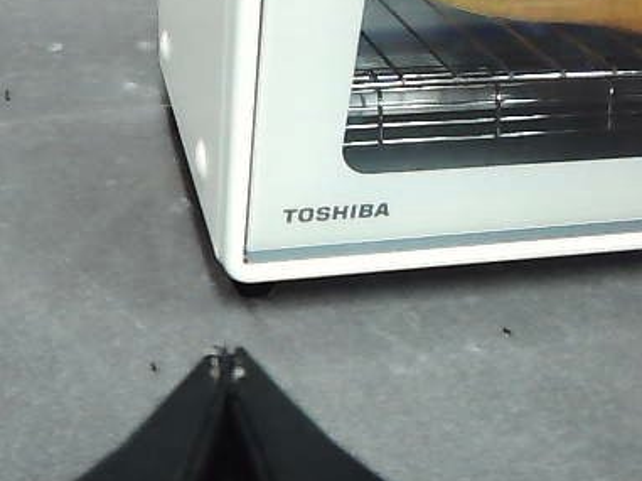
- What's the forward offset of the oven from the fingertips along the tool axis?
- ~5.5 in.
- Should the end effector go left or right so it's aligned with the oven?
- Right.
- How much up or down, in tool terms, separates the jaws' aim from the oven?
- Up by 1.3 in.
